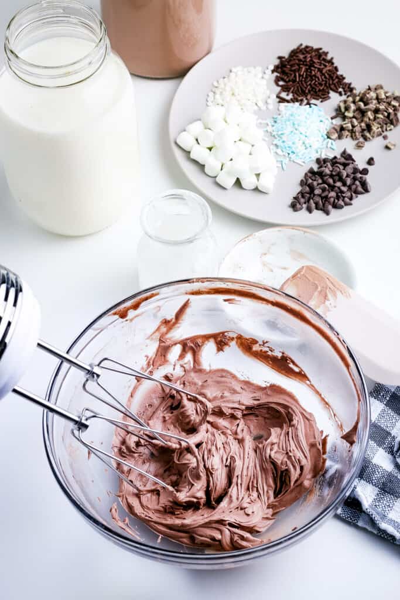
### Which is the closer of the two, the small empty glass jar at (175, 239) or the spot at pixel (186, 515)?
The spot at pixel (186, 515).

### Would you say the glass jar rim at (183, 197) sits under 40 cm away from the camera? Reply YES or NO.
NO.

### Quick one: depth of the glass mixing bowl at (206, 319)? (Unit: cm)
Roughly 77.8 cm.

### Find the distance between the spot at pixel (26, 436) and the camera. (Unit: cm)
Roughly 77.9 cm.

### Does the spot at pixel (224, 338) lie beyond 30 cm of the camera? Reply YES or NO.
YES.

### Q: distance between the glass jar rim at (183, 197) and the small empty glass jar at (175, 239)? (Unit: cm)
Roughly 3.6 cm.

